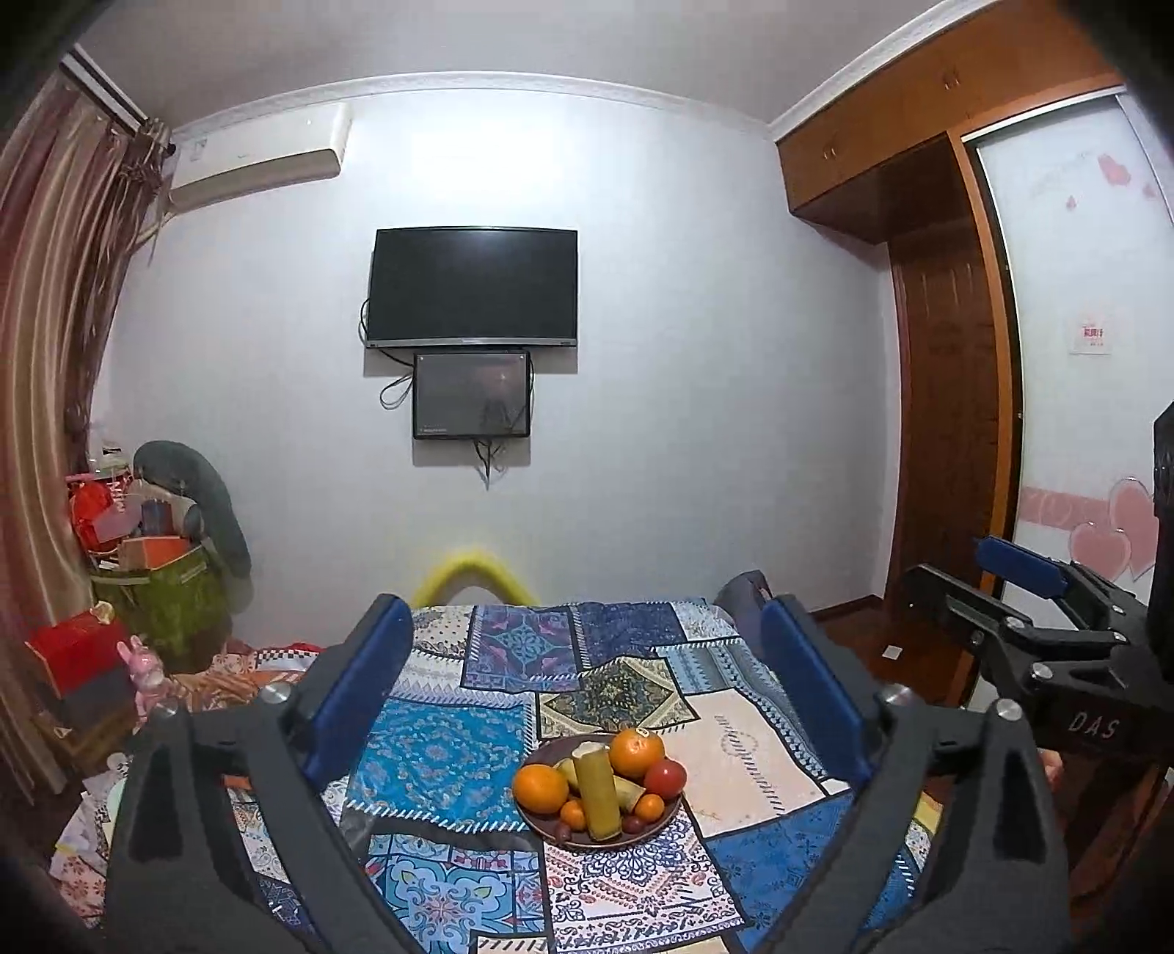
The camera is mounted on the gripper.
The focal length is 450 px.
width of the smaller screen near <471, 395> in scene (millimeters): 403
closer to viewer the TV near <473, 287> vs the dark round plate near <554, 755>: dark round plate
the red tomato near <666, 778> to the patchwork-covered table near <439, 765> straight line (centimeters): 27.7
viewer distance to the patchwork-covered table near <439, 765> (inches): 18.0
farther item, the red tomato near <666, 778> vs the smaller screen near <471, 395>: smaller screen
